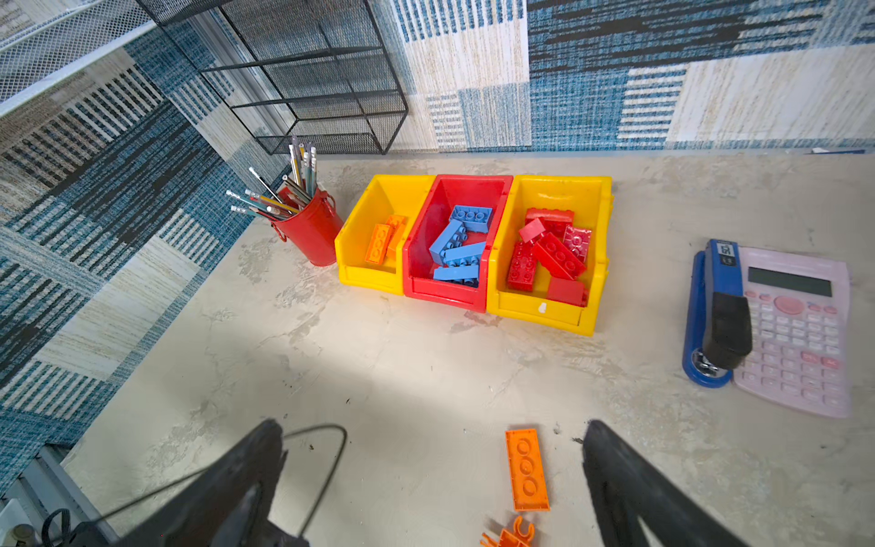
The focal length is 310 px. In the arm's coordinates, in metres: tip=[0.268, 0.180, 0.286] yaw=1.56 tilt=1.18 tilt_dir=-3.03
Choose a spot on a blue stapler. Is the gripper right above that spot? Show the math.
Blue stapler: pixel (718, 343)
Where the gripper would land: (512, 509)
Offset right in the picture ≈ 0.200 m
Offset up in the picture ≈ 0.101 m
Picture right, in the arm's axes = (cos(yaw), sin(yaw)) = (cos(1.56), sin(1.56)) = (0.011, 1.000)
Picture up, in the arm's axes = (-sin(yaw), cos(yaw)) = (-1.000, 0.011)
Move = offset right × picture right + offset up × picture up = 0.200 × (0.011, 1.000) + 0.101 × (-1.000, 0.011) = (-0.099, 0.201) m
New position = tip + move = (0.268, 0.180) + (-0.099, 0.201) = (0.169, 0.381) m
Distance to move = √((-0.099)² + 0.201²) = 0.224 m
Lined up (within 0.02 m)? 0.224 ≥ 0.02, so no
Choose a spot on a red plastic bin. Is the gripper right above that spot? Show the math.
Red plastic bin: pixel (469, 190)
Where the gripper would land: (512, 509)
Offset right in the picture ≈ 0.005 m, ignoring height (the point only appears left of the landing spot because of the viewpoint)
Offset up in the picture ≈ 0.366 m
Picture right, in the arm's axes = (cos(yaw), sin(yaw)) = (cos(1.56), sin(1.56)) = (0.011, 1.000)
Picture up, in the arm's axes = (-sin(yaw), cos(yaw)) = (-1.000, 0.011)
Move = offset right × picture right + offset up × picture up = 0.005 × (0.011, 1.000) + 0.366 × (-1.000, 0.011) = (-0.366, 0.009) m
New position = tip + move = (0.268, 0.180) + (-0.366, 0.009) = (-0.098, 0.189) m
Distance to move = √((-0.366)² + 0.009²) = 0.366 m
Lined up (within 0.02 m)? 0.366 ≥ 0.02, so no
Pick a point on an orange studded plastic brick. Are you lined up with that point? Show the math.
Orange studded plastic brick: pixel (524, 451)
Where the gripper would land: (512, 509)
Offset right in the picture ≈ 0.020 m
Offset up in the picture ≈ 0.044 m
Picture right, in the arm's axes = (cos(yaw), sin(yaw)) = (cos(1.56), sin(1.56)) = (0.011, 1.000)
Picture up, in the arm's axes = (-sin(yaw), cos(yaw)) = (-1.000, 0.011)
Move = offset right × picture right + offset up × picture up = 0.020 × (0.011, 1.000) + 0.044 × (-1.000, 0.011) = (-0.044, 0.020) m
New position = tip + move = (0.268, 0.180) + (-0.044, 0.020) = (0.224, 0.200) m
Distance to move = √((-0.044)² + 0.020²) = 0.048 m
Lined up (within 0.02 m)? 0.048 ≥ 0.02, so no
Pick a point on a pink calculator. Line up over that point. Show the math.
Pink calculator: pixel (797, 289)
Where the gripper would land: (512, 509)
Offset right in the picture ≈ 0.312 m
Offset up in the picture ≈ 0.157 m
Picture right, in the arm's axes = (cos(yaw), sin(yaw)) = (cos(1.56), sin(1.56)) = (0.011, 1.000)
Picture up, in the arm's axes = (-sin(yaw), cos(yaw)) = (-1.000, 0.011)
Move = offset right × picture right + offset up × picture up = 0.312 × (0.011, 1.000) + 0.157 × (-1.000, 0.011) = (-0.154, 0.314) m
New position = tip + move = (0.268, 0.180) + (-0.154, 0.314) = (0.114, 0.494) m
Distance to move = √((-0.154)² + 0.314²) = 0.350 m
Lined up before the move (within 0.02 m)? 0.350 ≥ 0.02, so no
